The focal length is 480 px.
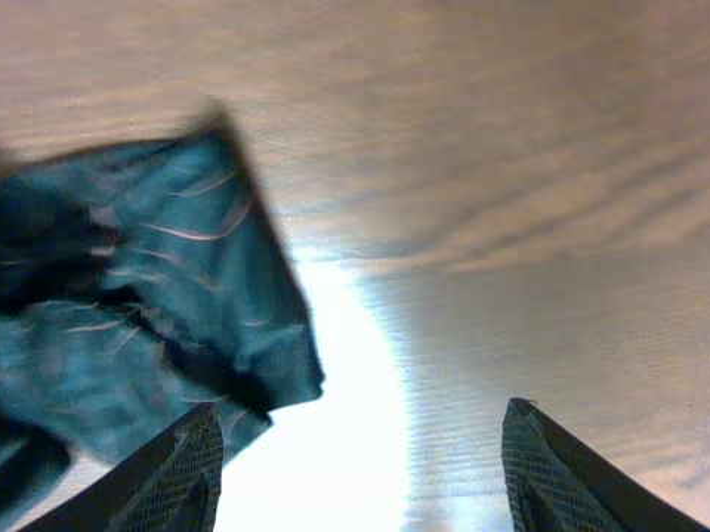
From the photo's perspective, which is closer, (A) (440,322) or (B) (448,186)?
(B) (448,186)

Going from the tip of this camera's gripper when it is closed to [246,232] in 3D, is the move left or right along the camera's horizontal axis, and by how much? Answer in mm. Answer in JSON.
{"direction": "left", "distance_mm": 61}

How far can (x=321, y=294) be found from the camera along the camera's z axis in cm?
28.7

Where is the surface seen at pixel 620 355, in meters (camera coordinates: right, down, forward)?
(0.165, 0.056, 0.295)

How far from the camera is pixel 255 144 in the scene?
0.860 feet

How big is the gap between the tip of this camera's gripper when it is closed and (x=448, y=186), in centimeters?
19.6

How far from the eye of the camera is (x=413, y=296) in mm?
286

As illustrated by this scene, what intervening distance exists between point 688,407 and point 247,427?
0.282 meters

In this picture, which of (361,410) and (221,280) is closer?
(221,280)

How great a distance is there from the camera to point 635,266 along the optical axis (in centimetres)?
27.9

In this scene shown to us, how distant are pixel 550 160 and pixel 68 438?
33.8 centimetres

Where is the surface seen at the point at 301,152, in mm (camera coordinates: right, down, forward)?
(-29, -62, 263)

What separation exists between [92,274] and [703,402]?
0.385 meters

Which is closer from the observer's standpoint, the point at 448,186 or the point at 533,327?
the point at 448,186

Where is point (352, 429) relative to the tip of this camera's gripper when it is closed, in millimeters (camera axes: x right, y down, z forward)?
(-2, 72, 218)

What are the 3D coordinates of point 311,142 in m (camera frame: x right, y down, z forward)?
(-0.024, -0.067, 0.262)

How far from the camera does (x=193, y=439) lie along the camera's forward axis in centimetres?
8.0

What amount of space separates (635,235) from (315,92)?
19.8 cm

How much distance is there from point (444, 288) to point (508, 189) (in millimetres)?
67

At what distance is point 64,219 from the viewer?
0.890 feet

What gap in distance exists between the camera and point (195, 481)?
82 mm

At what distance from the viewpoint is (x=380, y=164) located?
10.41 inches

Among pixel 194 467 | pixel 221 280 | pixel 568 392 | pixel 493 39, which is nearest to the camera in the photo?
pixel 194 467

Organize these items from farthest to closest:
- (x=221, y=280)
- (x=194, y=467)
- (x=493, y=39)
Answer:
(x=221, y=280), (x=493, y=39), (x=194, y=467)

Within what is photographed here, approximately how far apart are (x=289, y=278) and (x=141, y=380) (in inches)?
4.27

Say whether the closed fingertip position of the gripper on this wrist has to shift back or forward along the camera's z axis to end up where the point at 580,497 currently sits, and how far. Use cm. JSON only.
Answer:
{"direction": "back", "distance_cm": 3.2}

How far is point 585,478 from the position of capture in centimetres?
6.6
